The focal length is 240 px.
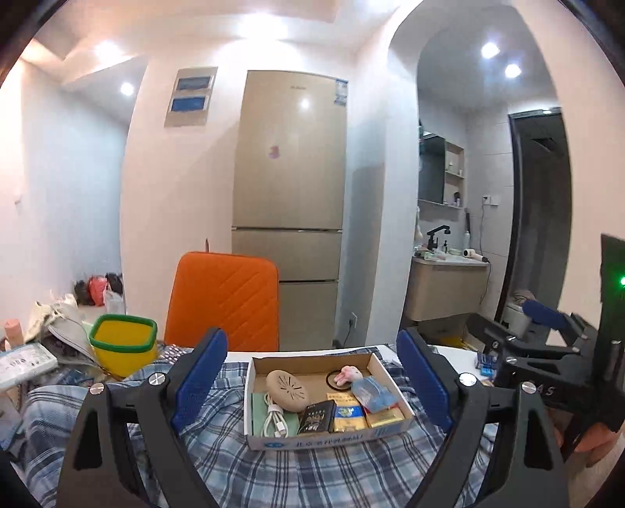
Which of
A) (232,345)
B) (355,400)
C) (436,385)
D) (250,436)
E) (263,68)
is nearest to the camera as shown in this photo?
(436,385)

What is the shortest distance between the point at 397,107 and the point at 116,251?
3.582 meters

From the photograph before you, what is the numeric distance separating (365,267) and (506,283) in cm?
130.1

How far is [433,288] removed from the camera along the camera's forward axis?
142.5 centimetres

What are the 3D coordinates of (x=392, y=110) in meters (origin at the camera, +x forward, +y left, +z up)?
(1.148, -0.468, 0.898)

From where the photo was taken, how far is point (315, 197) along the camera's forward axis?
1.084 metres

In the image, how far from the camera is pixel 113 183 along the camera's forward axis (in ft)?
7.511

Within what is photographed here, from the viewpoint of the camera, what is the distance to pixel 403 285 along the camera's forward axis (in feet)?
4.552

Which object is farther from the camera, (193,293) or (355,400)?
(193,293)

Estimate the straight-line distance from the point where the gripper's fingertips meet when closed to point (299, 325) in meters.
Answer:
1.102

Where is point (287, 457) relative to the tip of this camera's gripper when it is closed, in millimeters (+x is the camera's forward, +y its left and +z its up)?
(112, 33, -223)

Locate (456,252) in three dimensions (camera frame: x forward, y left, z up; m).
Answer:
(1.829, -1.259, 0.101)

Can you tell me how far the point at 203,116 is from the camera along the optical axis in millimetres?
1289

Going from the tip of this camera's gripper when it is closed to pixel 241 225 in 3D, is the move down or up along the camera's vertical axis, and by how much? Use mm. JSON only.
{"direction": "up", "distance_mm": 205}

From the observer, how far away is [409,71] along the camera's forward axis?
1.091 meters

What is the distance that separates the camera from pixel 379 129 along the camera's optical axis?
1.239 meters

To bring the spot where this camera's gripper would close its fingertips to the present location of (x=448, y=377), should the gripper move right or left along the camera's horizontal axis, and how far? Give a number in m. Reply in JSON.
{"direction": "right", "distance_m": 0.055}

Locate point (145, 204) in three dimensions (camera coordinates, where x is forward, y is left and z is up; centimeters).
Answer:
(132.5, 114.7, 41.0)

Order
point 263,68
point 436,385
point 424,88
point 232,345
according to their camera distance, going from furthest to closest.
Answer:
point 424,88, point 263,68, point 232,345, point 436,385

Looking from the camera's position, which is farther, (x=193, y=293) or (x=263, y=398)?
(x=193, y=293)

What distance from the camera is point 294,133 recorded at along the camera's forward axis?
3.271ft

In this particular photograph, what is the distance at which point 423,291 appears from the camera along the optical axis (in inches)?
55.98

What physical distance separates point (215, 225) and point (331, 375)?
1.334 metres

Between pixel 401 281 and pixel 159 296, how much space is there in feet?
5.444

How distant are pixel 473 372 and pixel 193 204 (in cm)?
165.6

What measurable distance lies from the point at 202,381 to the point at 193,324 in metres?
0.667
